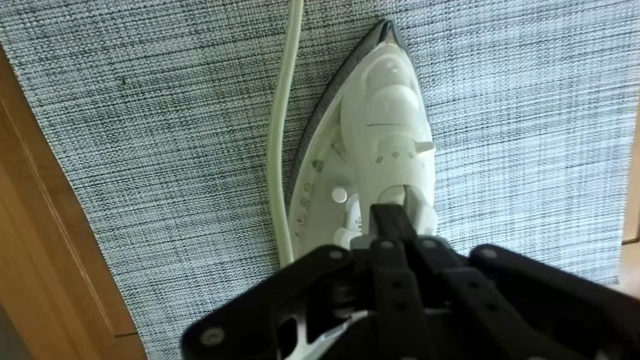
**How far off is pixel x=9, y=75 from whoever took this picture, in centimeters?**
Pixel x=9, y=75 sits about 25.7 centimeters away.

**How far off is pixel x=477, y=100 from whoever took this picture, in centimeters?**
Pixel x=477, y=100 sits about 28.0 centimeters away.

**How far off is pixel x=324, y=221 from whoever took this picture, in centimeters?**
Pixel x=324, y=221 sits about 23.3 centimeters away.

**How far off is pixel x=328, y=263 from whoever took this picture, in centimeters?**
Pixel x=328, y=263 sits about 11.4 centimeters away.

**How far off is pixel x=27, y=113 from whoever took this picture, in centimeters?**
Pixel x=27, y=113 sits about 26.7 centimeters away.

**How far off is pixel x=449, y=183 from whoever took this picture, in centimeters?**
Pixel x=449, y=183 sits about 30.3 centimeters away.

